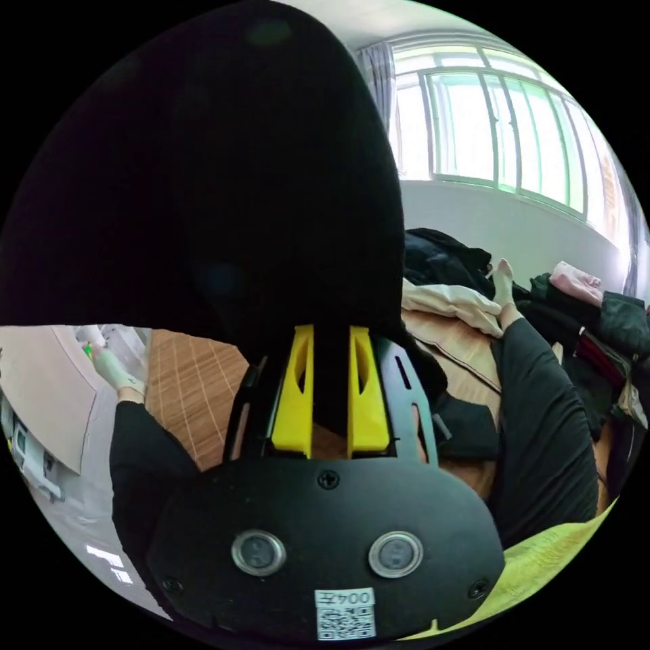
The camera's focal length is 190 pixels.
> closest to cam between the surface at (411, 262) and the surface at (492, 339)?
The surface at (492, 339)
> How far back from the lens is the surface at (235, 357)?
585 millimetres
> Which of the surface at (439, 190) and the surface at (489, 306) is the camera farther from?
The surface at (439, 190)
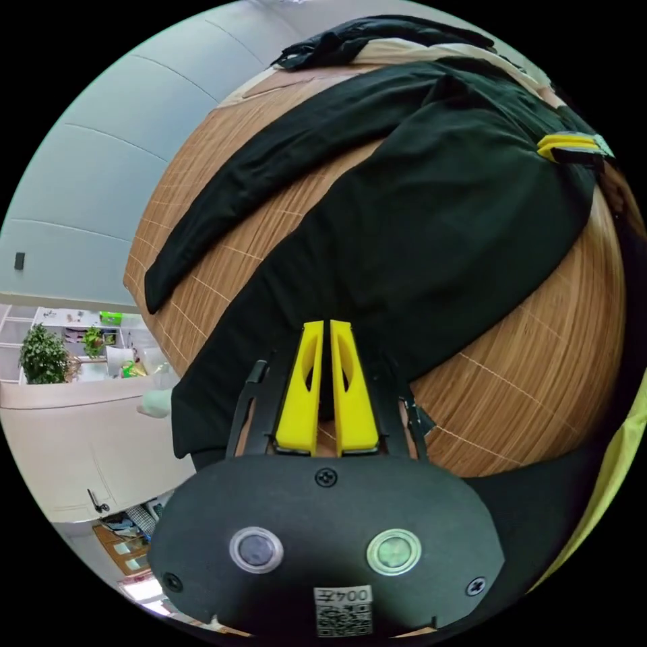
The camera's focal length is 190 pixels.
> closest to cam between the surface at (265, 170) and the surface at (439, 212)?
The surface at (439, 212)
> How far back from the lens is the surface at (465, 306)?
162 millimetres
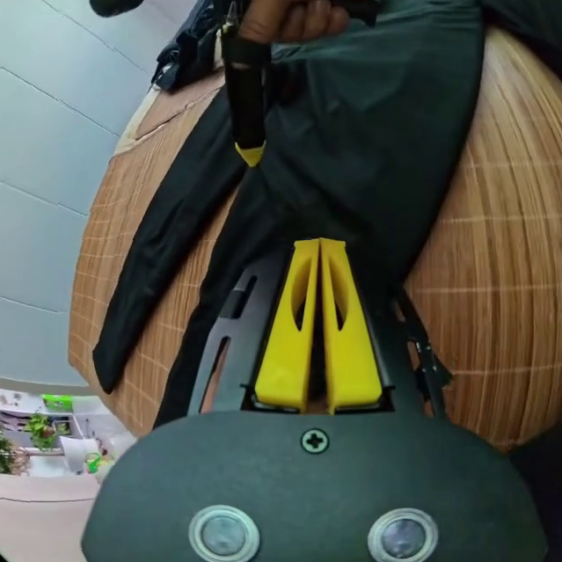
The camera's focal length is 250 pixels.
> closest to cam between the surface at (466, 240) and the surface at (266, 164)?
The surface at (466, 240)
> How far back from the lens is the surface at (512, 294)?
179 millimetres
